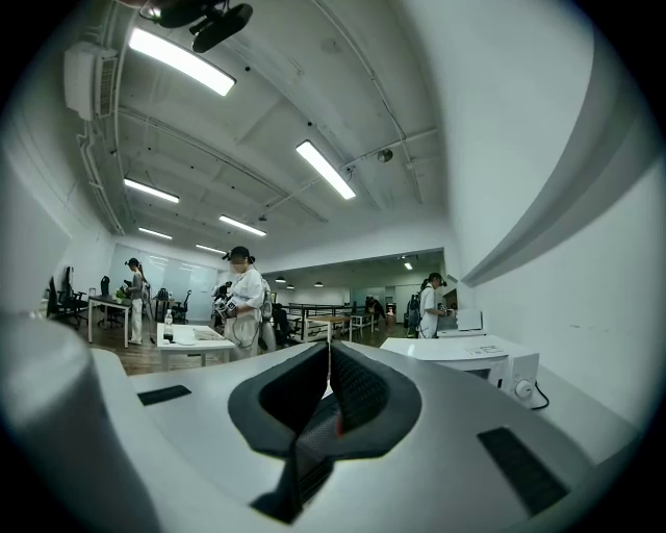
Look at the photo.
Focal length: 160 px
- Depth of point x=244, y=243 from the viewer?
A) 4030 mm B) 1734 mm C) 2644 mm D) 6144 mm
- D
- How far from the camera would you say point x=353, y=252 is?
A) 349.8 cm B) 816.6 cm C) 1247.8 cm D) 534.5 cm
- A
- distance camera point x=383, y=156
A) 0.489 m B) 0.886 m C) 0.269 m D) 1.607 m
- D
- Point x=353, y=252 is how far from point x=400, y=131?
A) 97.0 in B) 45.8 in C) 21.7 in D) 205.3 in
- A
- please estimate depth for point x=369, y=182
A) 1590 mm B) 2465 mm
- B
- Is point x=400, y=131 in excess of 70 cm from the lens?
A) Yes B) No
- A
